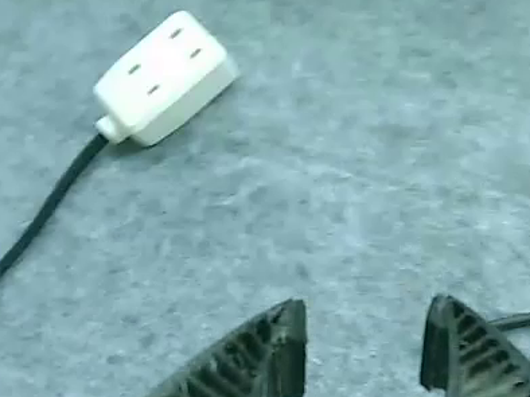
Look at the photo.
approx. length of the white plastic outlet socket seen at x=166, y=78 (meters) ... 0.057
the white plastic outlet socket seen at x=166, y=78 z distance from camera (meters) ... 0.228
